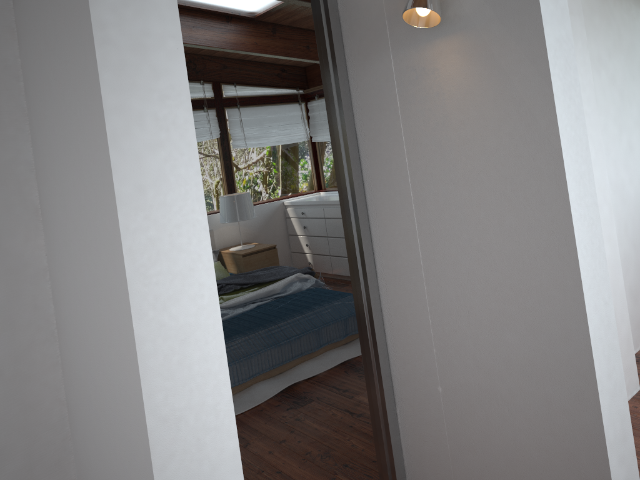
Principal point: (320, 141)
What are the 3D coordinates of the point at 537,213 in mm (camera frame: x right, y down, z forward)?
(604, 201, 1516)

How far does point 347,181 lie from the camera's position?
203 centimetres

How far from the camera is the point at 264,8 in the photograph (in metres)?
4.86

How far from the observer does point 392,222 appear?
1946mm

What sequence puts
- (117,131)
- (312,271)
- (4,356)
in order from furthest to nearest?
(312,271), (4,356), (117,131)

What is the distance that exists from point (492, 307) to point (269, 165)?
524 centimetres

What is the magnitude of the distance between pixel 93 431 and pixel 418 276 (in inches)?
43.6

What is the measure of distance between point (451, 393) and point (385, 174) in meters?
0.76

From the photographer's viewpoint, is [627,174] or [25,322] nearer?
[25,322]

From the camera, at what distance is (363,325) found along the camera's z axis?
2037 mm

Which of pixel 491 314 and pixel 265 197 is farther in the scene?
pixel 265 197

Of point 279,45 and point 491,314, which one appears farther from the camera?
point 279,45

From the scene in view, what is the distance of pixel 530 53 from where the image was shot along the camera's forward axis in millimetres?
1482

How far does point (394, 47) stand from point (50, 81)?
1.11 m

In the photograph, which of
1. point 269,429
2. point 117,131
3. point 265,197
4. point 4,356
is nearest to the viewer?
point 117,131

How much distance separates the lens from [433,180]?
1.79m

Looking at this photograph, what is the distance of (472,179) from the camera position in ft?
5.47

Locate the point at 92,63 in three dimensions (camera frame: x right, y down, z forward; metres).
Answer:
(-0.38, -0.13, 0.91)

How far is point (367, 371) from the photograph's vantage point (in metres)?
2.06

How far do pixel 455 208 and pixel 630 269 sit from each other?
2183 millimetres

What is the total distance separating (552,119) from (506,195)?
26 centimetres

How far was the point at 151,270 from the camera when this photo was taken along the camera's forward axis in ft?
2.99

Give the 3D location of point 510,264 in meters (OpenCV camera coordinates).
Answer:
(0.56, 0.36, 1.60)
